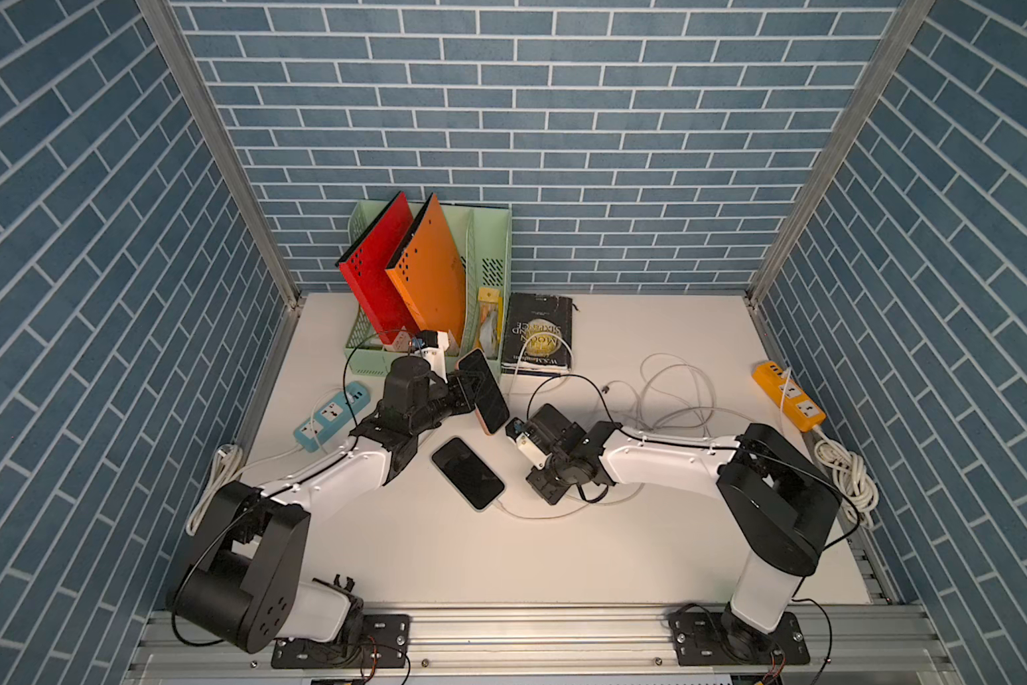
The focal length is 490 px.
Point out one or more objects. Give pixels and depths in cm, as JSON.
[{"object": "phone with blue case", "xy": [478, 484], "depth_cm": 91.1}, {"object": "aluminium base rail", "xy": [530, 668], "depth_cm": 73.9}, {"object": "green plastic file organizer", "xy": [365, 348], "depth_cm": 111.7}, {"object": "red folder", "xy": [363, 267], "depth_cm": 88.7}, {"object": "black book", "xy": [538, 342], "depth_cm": 110.2}, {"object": "yellow item in organizer", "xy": [490, 303], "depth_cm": 118.8}]
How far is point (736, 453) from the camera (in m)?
0.516
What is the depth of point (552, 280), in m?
1.247
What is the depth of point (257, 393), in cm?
110.1
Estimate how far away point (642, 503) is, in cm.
90.9
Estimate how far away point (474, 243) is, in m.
1.080
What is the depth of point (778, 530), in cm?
46.6
